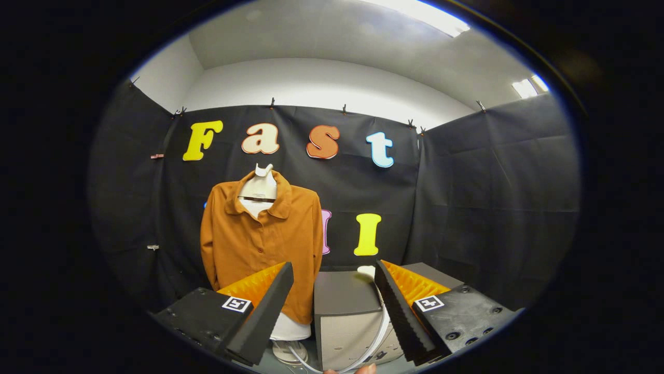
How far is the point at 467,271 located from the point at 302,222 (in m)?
0.933

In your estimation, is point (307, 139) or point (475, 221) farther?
point (307, 139)

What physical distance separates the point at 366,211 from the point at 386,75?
1785 mm

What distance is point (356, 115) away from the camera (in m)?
1.075

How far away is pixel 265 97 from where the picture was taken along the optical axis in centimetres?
107.2

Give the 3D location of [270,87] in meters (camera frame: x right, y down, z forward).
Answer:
(-0.565, -1.053, 1.093)

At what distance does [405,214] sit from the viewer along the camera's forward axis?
1081 mm

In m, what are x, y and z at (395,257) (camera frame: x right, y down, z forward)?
(0.409, 0.506, 1.051)

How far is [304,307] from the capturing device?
0.454 metres

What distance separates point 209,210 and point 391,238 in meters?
1.034

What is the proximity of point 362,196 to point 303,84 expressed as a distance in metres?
1.204

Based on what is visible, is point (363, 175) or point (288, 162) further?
point (363, 175)

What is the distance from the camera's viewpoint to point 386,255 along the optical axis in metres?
1.033

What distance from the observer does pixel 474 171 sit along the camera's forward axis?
72.8cm

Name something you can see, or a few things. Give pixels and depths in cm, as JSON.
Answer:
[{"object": "upright shirt", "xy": [262, 244], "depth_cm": 48.7}, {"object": "steamer box", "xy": [345, 311], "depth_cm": 34.8}]

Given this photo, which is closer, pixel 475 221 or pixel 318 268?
pixel 318 268

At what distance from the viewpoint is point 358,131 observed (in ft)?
3.445

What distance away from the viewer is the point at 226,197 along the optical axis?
1.598 ft
